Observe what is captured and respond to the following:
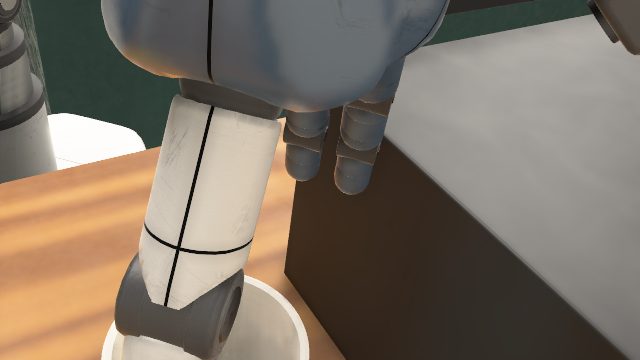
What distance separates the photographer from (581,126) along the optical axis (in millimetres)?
315

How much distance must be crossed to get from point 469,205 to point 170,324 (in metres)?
0.16

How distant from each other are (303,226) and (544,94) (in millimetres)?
166

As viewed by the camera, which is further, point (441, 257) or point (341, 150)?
point (441, 257)

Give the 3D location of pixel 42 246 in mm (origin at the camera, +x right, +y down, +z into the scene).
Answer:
(-199, 48, 425)

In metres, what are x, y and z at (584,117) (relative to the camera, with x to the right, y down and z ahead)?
(0.144, -0.034, 0.323)

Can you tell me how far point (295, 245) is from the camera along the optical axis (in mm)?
403

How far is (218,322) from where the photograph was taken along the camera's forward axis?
0.12 m

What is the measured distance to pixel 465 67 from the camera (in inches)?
13.82

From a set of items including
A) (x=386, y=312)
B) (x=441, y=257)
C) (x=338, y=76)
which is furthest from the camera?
(x=386, y=312)

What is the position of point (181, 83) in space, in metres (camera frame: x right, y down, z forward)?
(-0.028, -0.020, 0.121)

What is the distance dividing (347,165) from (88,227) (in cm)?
27.3

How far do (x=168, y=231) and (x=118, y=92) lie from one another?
1.64m

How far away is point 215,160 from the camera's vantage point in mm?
117

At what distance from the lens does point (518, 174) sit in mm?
273

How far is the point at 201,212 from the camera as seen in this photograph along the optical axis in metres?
0.12

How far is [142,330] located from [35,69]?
170.9 centimetres

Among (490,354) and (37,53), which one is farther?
(37,53)

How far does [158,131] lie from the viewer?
179.9cm

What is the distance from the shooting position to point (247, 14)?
0.10 meters

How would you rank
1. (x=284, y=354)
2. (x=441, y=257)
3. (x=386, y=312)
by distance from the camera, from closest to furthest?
1. (x=441, y=257)
2. (x=284, y=354)
3. (x=386, y=312)

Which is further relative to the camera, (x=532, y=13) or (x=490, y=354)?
(x=532, y=13)

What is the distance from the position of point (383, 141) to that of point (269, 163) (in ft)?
0.55
